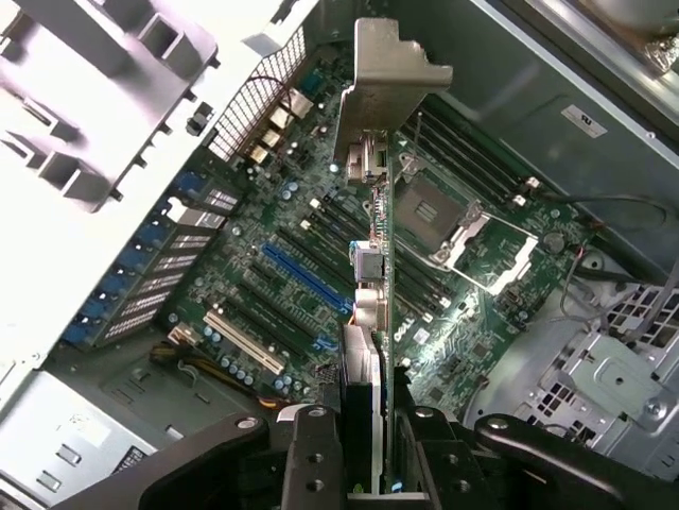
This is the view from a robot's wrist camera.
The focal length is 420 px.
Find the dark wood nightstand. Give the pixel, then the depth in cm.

Can't see any dark wood nightstand.

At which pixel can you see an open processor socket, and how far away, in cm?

(430, 207), 39.0 cm

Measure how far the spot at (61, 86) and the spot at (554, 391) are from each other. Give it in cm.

Approximately 55.7 cm.

